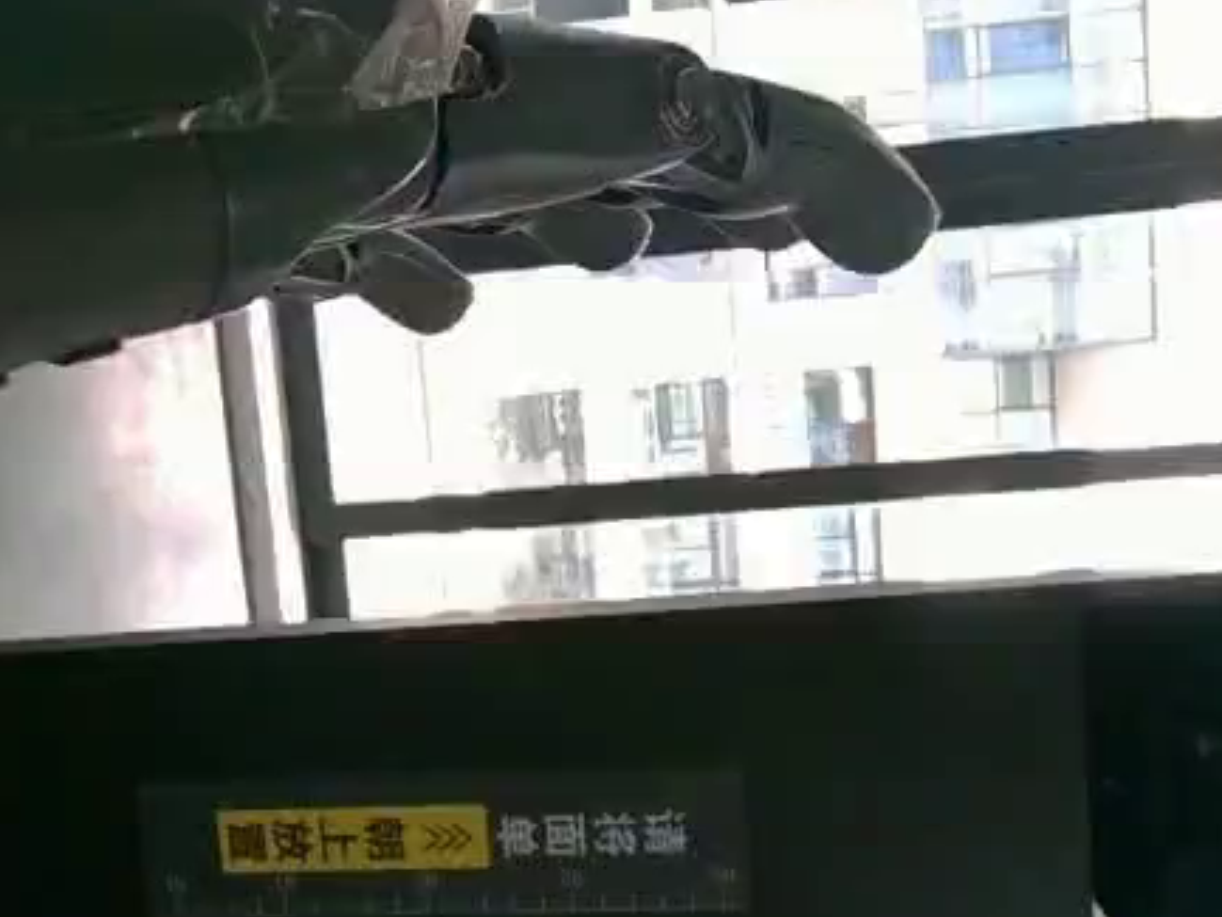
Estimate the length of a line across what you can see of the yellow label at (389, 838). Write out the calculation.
True size ≈ 9.1 cm
Edge pixels: (219, 842), (489, 837)
Size in pixels = √((489 - 219)² + (842 - 837)²) = 270 px
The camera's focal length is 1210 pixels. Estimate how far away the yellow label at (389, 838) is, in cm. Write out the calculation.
Distance from the camera = focal length · true size / size in pixels = 1210 · 9.1 / 270 = 40.8 cm
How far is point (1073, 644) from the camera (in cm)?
35.6
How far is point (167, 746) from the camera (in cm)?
39.8
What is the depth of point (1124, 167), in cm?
207.2
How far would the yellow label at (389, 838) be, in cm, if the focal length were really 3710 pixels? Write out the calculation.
Distance from the camera = focal length · true size / size in pixels = 3710 · 9.1 / 270 = 125.0 cm
